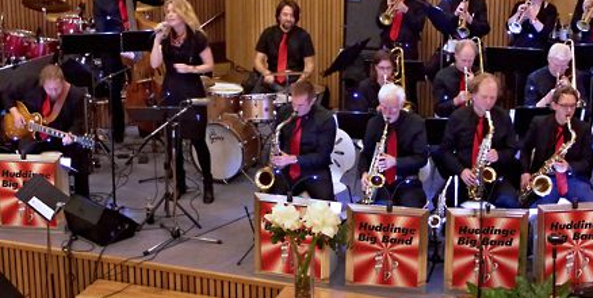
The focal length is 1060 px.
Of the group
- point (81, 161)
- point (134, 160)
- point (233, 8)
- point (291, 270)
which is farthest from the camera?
point (233, 8)

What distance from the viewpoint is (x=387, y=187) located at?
703 cm

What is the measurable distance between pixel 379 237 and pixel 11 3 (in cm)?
709

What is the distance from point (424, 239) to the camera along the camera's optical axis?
6.43 metres

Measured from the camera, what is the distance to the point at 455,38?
30.9 ft

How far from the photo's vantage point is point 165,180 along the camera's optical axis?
25.9 ft

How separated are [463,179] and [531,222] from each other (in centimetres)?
52

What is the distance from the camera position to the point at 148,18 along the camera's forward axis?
38.3 ft

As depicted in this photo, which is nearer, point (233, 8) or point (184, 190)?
point (184, 190)

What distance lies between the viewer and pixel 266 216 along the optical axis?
20.9 ft

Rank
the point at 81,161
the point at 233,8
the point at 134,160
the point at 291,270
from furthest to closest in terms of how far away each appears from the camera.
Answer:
the point at 233,8 → the point at 134,160 → the point at 81,161 → the point at 291,270

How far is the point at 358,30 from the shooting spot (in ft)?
33.2

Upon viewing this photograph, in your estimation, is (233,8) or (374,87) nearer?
(374,87)

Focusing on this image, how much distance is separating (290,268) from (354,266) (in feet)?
1.35

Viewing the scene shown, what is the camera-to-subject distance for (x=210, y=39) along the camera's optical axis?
44.1 feet

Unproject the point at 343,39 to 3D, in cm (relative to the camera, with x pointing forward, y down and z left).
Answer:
(1048, -108, -46)

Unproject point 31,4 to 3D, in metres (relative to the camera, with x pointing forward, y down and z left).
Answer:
(10.79, -1.47, 2.69)

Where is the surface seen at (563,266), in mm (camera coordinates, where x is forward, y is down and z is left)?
(6468, 720, -1643)

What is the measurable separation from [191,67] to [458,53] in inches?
79.8

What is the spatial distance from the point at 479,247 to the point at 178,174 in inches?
118

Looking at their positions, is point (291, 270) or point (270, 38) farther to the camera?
point (270, 38)

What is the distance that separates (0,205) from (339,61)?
109 inches

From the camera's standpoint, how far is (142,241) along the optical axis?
292 inches
